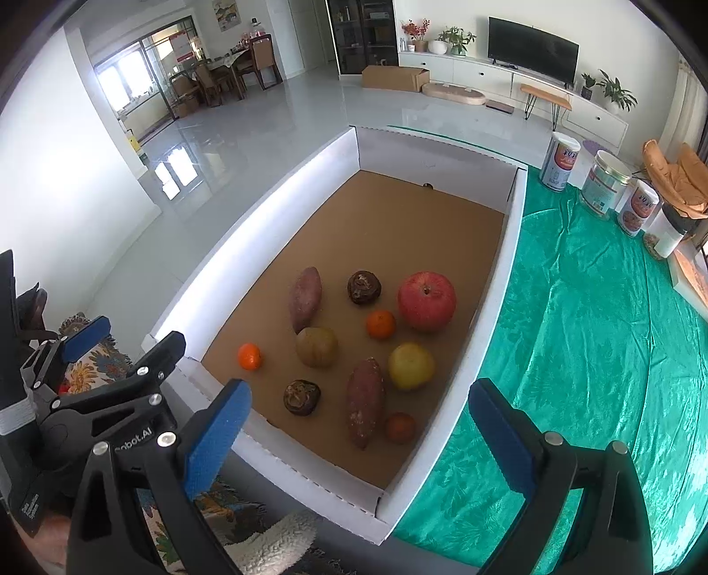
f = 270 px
Query: From the camera's perspective, is 'to the right of the dark brown fruit seen at (301,396)' a wrong description of where the apple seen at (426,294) is? Answer in JSON.
Result: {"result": "no"}
Query: If x runs from the photo's left edge rightward, is the dark brown fruit seen at (301,396)'s x minus the apple's x negative? Answer in JSON.
Result: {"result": "yes"}
Query: Calling sorted(objects, key=lambda o: o.y) on pixel coordinates with y pointing down, which is last, the apple or the dark brown fruit seen at (301,396)? Answer in JSON.
Result: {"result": "the dark brown fruit"}
